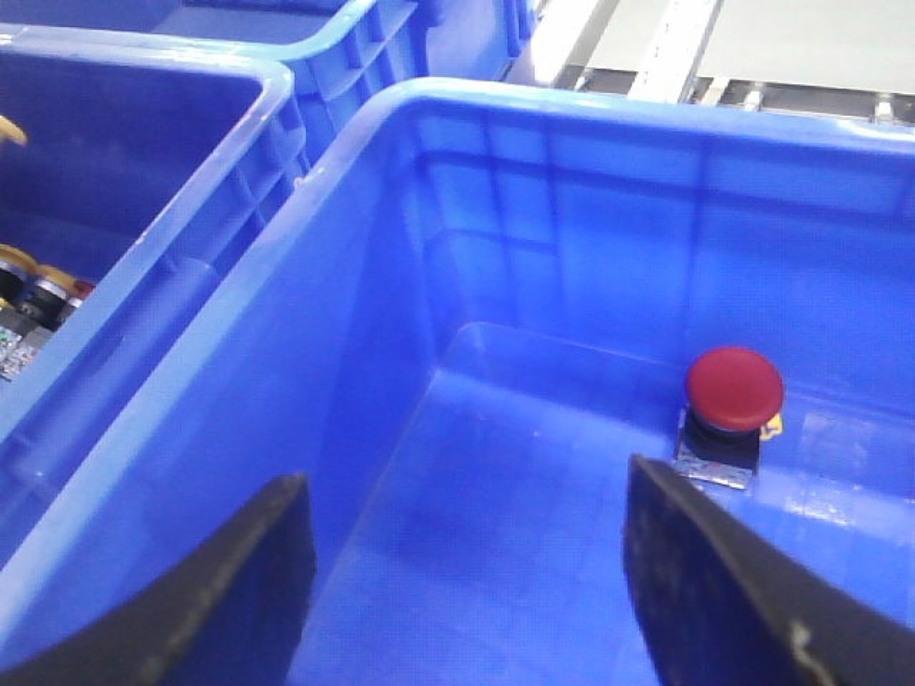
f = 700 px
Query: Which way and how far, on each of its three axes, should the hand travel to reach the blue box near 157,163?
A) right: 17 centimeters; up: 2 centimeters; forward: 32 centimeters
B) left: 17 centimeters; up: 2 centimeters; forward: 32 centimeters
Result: B
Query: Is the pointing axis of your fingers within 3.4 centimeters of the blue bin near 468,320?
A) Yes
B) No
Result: B
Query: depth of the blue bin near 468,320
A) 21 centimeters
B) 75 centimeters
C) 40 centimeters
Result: C
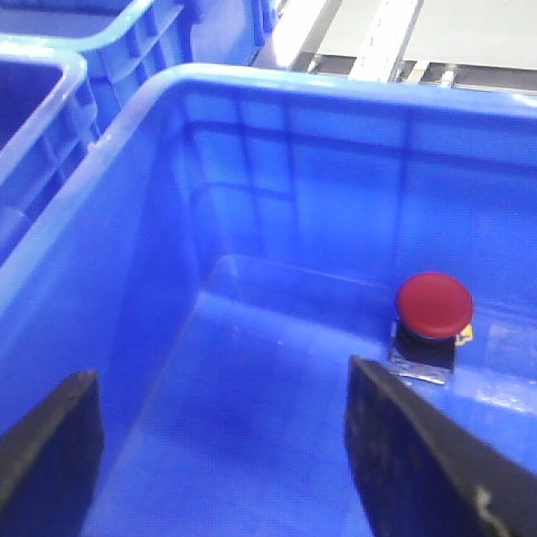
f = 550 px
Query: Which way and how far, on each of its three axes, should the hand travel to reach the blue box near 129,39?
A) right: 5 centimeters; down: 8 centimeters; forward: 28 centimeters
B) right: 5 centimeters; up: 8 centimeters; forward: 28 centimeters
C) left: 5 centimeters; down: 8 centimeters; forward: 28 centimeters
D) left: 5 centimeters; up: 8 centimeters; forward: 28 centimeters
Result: D
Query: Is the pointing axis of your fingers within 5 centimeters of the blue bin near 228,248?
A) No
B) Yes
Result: A
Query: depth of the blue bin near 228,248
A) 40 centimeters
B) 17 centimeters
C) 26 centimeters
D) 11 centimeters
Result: A
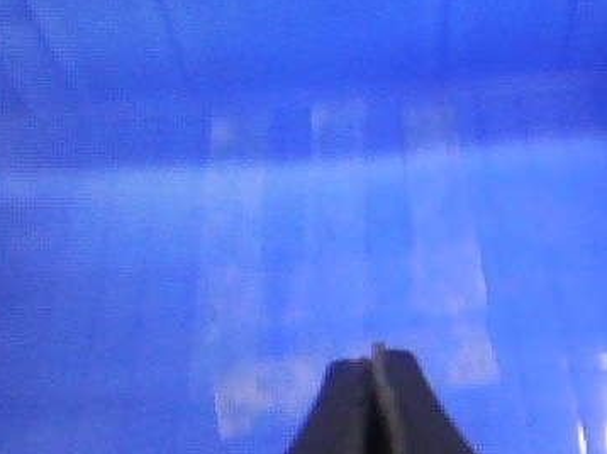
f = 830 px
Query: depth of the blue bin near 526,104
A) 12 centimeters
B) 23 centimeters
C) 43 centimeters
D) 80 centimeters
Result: C
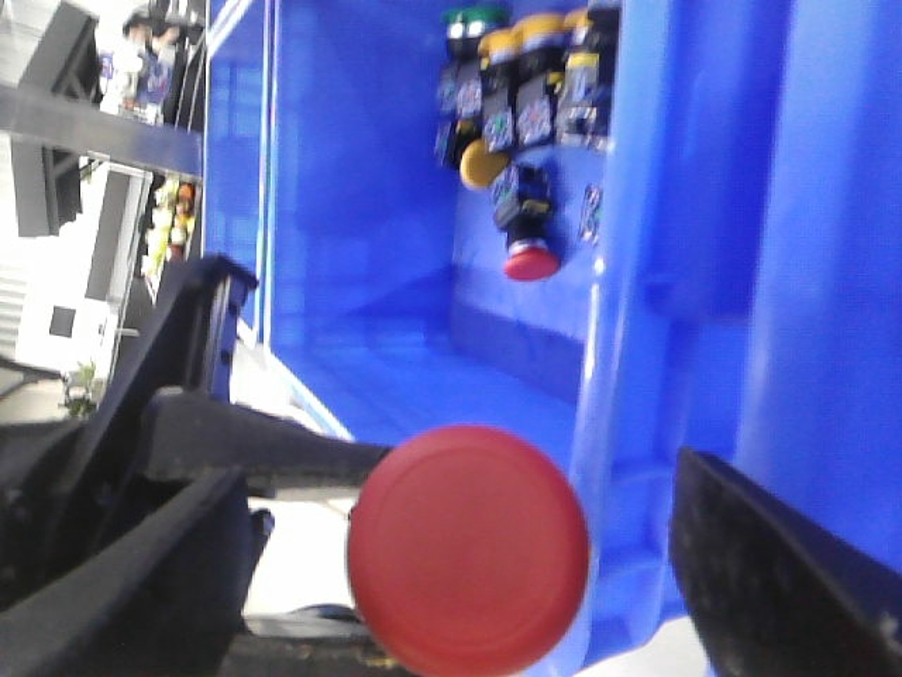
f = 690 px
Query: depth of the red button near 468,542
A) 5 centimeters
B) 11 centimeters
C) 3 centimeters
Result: B
